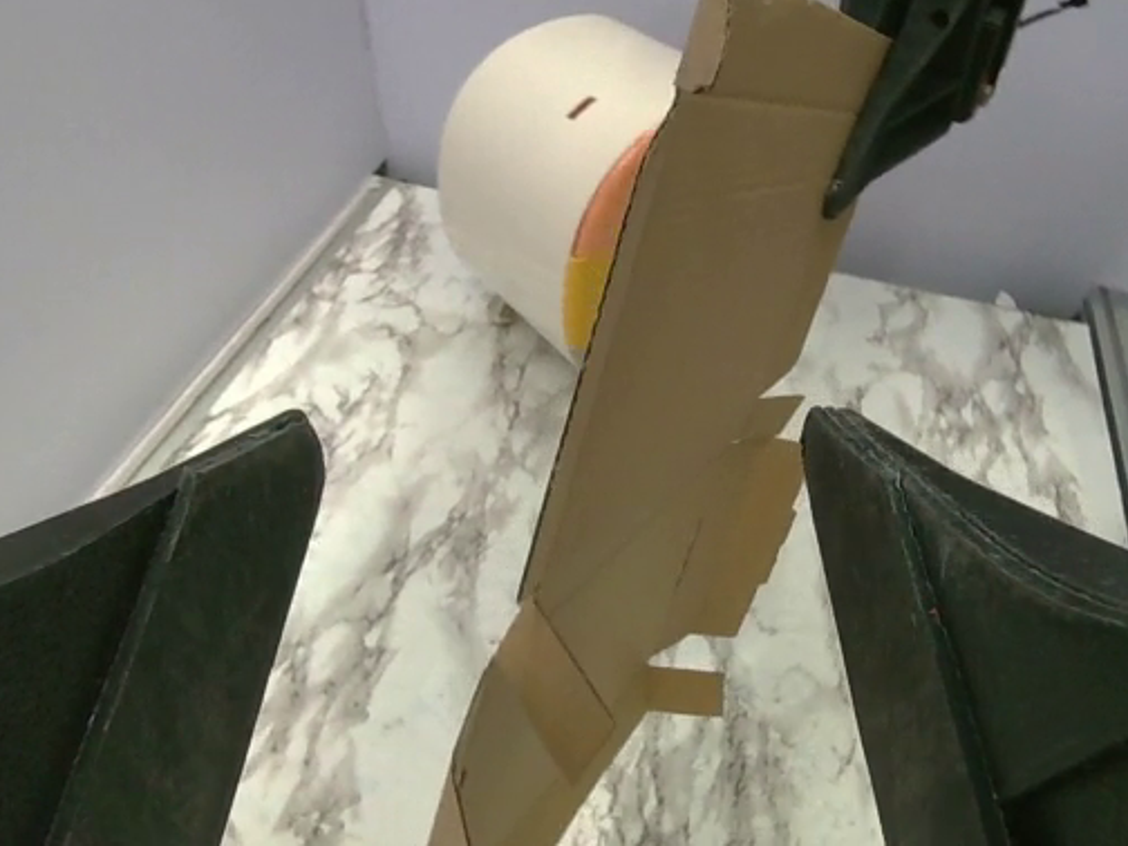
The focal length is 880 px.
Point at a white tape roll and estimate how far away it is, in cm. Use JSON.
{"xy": [540, 175], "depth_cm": 58.8}
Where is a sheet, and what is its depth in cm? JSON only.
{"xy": [697, 379], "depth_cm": 28.8}
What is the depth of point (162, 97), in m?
0.622
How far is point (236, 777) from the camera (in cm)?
11.4
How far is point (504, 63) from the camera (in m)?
0.635
